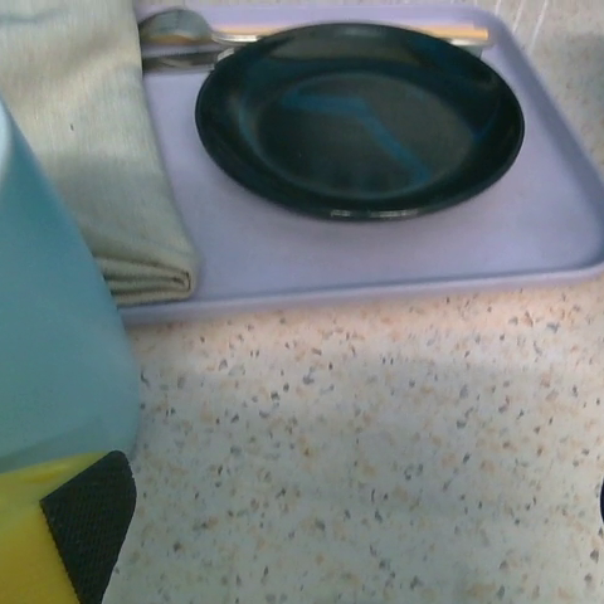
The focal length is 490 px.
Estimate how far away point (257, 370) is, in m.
0.170
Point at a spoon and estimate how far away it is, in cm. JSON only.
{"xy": [184, 24], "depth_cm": 26.9}
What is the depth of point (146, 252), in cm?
17.3
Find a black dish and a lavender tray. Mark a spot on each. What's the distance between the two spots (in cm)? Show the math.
Black dish: at (360, 118), depth ≈ 23.6 cm
Lavender tray: at (549, 252), depth ≈ 20.1 cm
Gap in the image plane ≈ 10.3 cm
Depth gap = 23.6 - 20.1 = 3.5 cm
Distance = √(gap in the image plane² + depth gap²) = √(10.3² + 3.5²) = 10.9 cm
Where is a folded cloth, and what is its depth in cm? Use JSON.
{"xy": [71, 139], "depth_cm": 20.5}
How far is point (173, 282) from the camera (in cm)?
17.4
